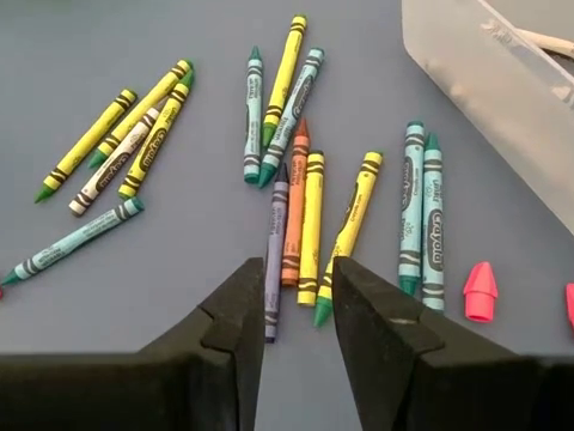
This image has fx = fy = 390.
> Scanning the photo from its left edge to its right, does the centre come after or before the blue crayon located at 115,216?
A) after
B) before
A
> From the camera's view, if a tape measure were pulled out from the gripper to reach the blue crayon located at 115,216, which way would it extend, left or right?
A) left
B) right
A
> Which half of the picture (right or left) would you mask so that the yellow crayon located at 60,174 stays visible?
A) right
B) left
A
